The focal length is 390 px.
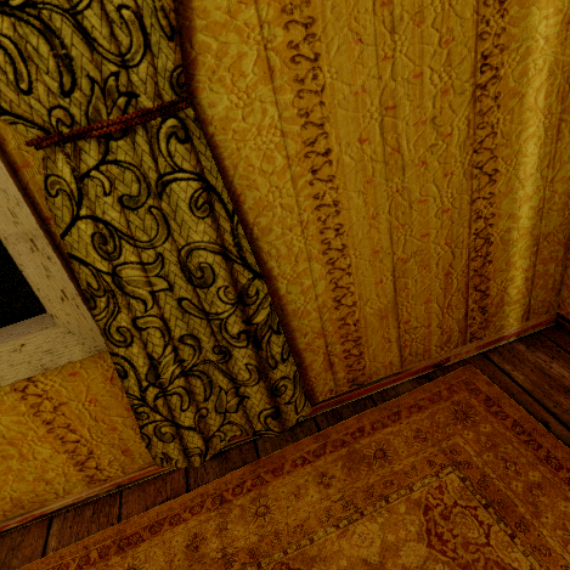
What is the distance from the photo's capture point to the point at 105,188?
2.54 ft

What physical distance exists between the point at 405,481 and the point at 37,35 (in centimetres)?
141

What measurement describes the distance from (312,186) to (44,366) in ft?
2.86

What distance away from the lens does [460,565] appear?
1030 mm

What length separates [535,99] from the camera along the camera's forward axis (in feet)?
3.59

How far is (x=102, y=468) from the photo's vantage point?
1309 millimetres

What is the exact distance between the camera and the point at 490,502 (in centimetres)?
113

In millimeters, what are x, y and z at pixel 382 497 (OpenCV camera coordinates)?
(278, 617, 1191)

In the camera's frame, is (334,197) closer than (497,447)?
Yes

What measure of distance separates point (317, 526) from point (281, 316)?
1.98 feet

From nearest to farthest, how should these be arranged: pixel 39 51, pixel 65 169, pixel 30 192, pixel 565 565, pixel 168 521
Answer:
pixel 39 51
pixel 65 169
pixel 30 192
pixel 565 565
pixel 168 521

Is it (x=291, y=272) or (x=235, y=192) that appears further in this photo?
(x=291, y=272)

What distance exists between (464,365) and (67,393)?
1384 mm

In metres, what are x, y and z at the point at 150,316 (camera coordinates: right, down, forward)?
(-0.33, 0.08, 0.93)

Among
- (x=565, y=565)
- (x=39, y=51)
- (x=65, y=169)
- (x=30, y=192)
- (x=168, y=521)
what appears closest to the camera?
(x=39, y=51)

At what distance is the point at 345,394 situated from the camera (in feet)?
4.84

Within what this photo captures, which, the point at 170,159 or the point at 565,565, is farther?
the point at 565,565

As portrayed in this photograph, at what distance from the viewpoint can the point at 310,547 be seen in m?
1.12

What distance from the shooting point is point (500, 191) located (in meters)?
1.22

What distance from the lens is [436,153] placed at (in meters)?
1.09

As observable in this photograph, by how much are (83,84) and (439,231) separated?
103cm

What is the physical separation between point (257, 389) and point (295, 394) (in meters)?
0.15

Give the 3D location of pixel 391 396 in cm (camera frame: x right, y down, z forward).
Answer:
(39, 41, 149)
